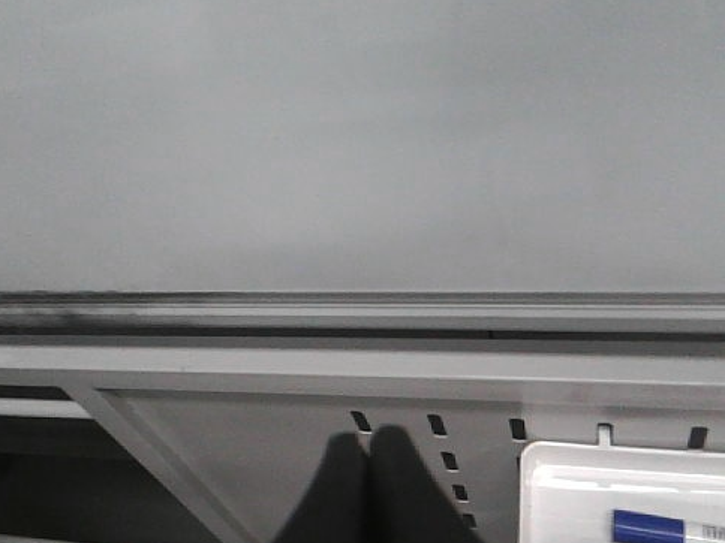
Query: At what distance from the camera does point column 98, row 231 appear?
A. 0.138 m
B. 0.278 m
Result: B.
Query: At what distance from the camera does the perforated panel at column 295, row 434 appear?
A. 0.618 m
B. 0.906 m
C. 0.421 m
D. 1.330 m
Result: C.
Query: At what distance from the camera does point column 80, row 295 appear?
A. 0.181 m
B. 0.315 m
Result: B.
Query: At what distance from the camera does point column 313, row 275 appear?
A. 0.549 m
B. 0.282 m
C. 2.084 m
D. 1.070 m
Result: B.
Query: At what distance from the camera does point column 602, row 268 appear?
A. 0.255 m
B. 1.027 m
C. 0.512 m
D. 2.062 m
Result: A.
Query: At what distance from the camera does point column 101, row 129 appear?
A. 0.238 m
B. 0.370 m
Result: A.
